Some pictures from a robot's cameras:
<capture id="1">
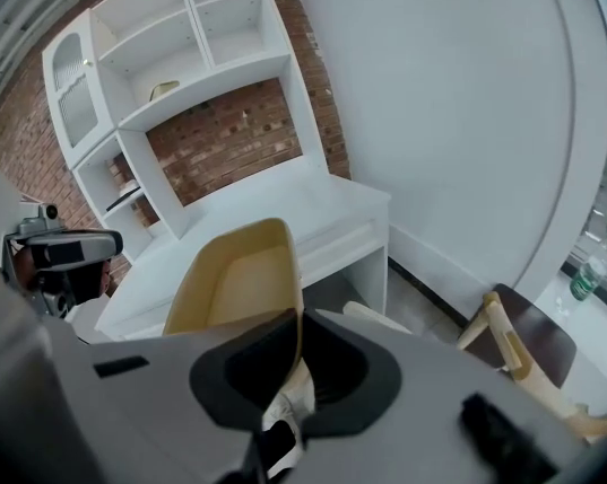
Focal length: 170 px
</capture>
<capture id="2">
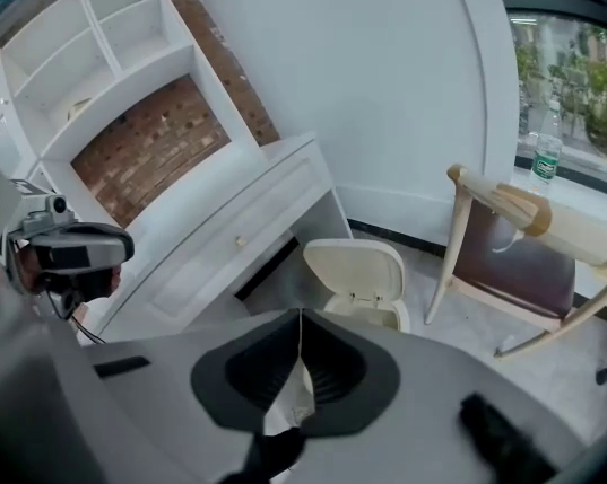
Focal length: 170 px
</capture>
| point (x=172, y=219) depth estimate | 46.5 centimetres |
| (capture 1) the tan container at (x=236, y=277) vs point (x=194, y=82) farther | point (x=194, y=82) |
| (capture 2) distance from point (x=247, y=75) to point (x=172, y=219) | 98.7 centimetres |
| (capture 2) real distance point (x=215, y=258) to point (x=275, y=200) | 18.4 centimetres |
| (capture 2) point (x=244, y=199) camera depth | 33.6 centimetres |
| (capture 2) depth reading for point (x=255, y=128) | 88.7 centimetres |
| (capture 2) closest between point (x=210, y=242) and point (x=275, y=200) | point (x=210, y=242) |
